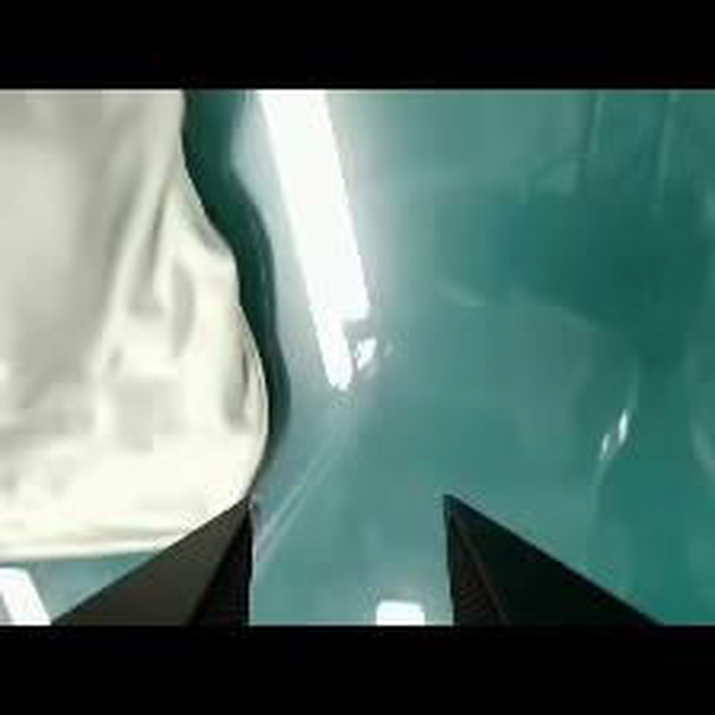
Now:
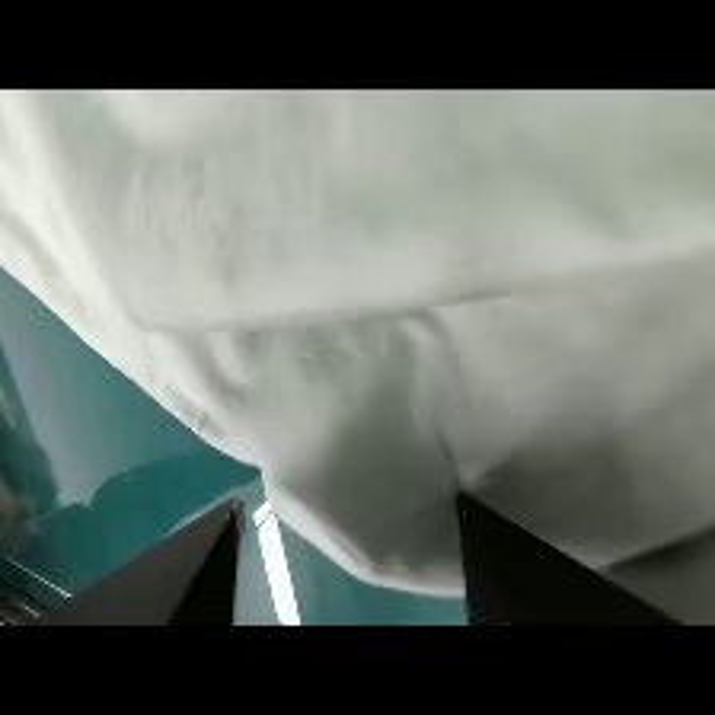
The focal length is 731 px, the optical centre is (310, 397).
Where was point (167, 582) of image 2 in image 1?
on the gripper
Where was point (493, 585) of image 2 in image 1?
on the gripper
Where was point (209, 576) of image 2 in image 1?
on the gripper
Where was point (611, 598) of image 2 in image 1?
on the gripper
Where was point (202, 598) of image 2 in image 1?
on the gripper
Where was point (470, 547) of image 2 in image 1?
on the gripper
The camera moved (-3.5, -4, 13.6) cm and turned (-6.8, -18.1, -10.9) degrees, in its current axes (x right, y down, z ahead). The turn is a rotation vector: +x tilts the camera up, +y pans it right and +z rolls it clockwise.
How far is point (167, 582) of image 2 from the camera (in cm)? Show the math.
Same point in image 1: it moves with the camera, so can't triangulate
Depth by eye ≈ 12.2 cm
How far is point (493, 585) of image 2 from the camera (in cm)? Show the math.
Same point in image 1: it moves with the camera, so can't triangulate
Depth by eye ≈ 13.5 cm
